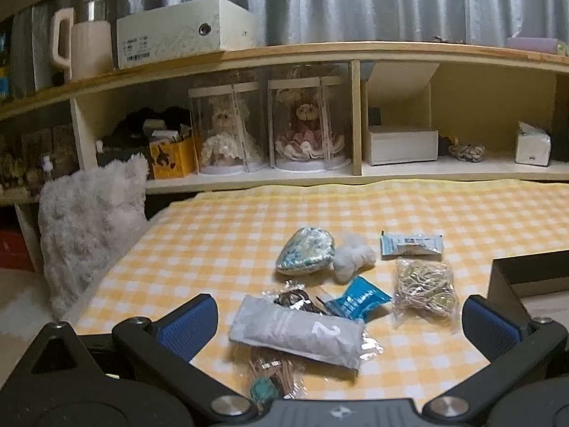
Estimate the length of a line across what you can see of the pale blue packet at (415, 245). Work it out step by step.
Actual size ≈ 9.8 cm
Endpoints: (381, 245), (443, 245)
Size in the image = 443 - 381 = 62 px
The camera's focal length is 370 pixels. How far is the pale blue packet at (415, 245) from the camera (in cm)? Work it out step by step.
Depth = focal length × actual size / size in the image = 370 × 9.8 / 62 = 58.5 cm
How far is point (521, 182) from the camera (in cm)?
79.1
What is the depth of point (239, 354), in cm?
37.4
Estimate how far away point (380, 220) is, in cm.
66.4
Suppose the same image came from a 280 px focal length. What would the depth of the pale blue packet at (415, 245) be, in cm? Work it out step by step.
Depth = focal length × actual size / size in the image = 280 × 9.8 / 62 = 44.3 cm
